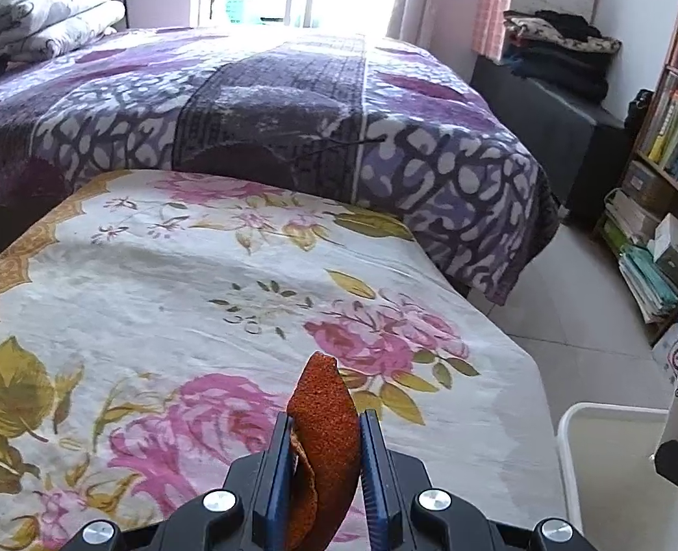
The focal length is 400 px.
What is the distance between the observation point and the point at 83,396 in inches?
9.76

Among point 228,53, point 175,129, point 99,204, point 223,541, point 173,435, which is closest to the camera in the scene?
point 223,541

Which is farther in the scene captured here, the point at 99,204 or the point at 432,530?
the point at 99,204

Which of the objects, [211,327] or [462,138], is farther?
[462,138]

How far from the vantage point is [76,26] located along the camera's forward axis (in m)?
1.147

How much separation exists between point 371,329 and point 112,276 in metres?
0.253

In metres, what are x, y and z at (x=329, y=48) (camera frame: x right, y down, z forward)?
(-0.022, -0.664, 1.031)

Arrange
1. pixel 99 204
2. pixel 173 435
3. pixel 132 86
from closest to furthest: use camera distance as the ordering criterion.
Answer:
pixel 173 435 → pixel 99 204 → pixel 132 86

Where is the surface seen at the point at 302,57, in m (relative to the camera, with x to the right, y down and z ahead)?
(-0.079, -0.505, 0.823)

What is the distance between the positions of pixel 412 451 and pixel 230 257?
0.240 m

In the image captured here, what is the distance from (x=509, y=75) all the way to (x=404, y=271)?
1.680 metres

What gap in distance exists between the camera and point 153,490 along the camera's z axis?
0.684 ft

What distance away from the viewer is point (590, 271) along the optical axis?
100.7cm

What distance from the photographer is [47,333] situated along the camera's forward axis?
0.933 feet

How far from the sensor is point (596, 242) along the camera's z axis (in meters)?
1.156

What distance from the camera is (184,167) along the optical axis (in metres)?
0.529

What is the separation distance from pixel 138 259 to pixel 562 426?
423 mm

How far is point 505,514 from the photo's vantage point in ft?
0.743

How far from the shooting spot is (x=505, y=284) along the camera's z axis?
591mm

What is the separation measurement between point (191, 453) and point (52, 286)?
23.8 centimetres

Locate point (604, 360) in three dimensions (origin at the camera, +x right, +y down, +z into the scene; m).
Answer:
(0.595, 0.169, 0.735)

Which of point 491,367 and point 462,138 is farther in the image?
point 462,138

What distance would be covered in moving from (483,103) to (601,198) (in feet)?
2.100
